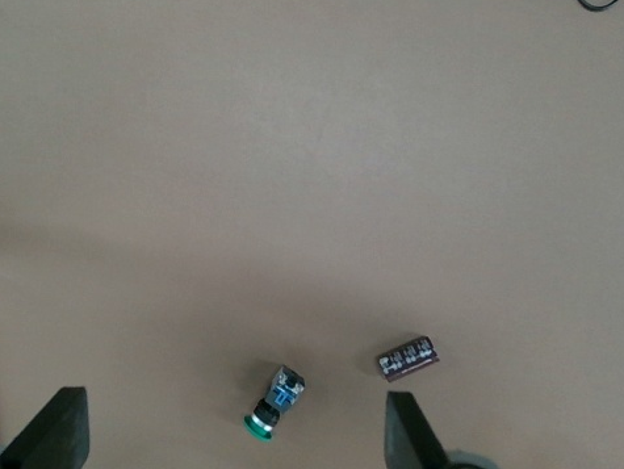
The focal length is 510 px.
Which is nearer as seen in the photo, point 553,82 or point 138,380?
point 553,82

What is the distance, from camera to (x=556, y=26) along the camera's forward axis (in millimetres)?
557

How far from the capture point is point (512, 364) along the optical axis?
0.593 meters

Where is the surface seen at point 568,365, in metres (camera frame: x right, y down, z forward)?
(0.285, 0.147, 0.592)

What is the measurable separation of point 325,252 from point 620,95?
1.184 feet

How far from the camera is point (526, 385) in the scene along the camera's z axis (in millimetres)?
595

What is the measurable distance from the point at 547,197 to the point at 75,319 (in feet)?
1.840

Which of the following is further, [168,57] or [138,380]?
[138,380]

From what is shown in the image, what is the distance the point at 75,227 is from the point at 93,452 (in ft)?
0.909

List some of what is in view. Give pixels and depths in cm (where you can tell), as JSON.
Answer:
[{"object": "small dark cylinder", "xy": [406, 359], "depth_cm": 57.0}, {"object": "looped black cable", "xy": [595, 8]}, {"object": "green-capped button", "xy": [275, 401], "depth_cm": 56.4}]

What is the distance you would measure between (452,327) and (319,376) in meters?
0.161

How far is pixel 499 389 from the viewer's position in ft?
1.954

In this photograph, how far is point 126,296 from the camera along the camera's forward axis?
1.937 feet

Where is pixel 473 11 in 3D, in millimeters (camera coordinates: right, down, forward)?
(175, -243, 556)

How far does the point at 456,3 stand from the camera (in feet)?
1.823

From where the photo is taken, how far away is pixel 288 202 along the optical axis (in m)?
0.578

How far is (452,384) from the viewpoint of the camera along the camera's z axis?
0.596 m
